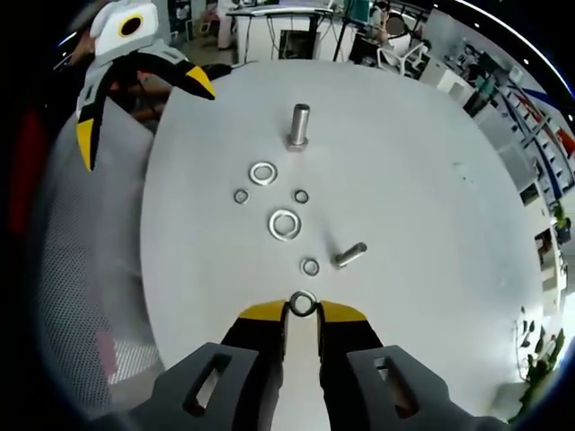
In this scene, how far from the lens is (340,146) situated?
0.850 ft

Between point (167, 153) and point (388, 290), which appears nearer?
point (388, 290)

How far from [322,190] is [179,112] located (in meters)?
0.306

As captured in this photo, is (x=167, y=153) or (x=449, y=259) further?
(x=167, y=153)

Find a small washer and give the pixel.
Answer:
(303,303)

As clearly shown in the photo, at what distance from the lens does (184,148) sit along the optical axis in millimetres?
234

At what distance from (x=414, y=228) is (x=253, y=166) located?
0.737 feet

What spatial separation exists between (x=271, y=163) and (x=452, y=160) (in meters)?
0.393

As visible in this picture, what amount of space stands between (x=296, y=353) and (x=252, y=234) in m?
0.130

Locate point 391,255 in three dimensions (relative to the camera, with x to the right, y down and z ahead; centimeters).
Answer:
(11.3, 4.2, 20.0)

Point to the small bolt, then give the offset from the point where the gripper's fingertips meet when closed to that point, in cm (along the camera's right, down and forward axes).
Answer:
[350,254], offset (4.4, -3.2, 3.1)

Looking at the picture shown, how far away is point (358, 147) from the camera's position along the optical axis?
264 millimetres

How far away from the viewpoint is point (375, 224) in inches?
8.43

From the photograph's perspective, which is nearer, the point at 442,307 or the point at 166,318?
the point at 166,318

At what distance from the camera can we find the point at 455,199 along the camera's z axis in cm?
25.4

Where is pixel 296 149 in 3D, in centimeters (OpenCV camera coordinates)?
(0.1, -9.2, 24.1)

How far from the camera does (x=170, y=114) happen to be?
26.8cm

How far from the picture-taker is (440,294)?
185 mm

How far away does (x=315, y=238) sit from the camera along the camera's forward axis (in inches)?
7.87
